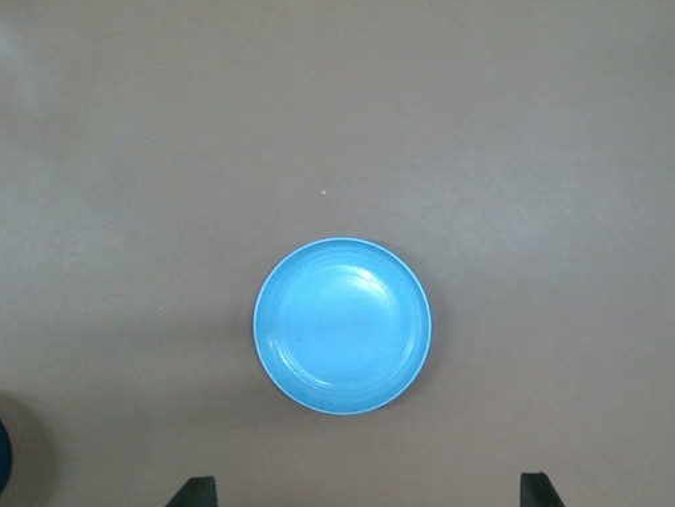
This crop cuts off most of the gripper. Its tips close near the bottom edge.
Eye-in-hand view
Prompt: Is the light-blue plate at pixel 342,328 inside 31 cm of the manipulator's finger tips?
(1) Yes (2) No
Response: 2

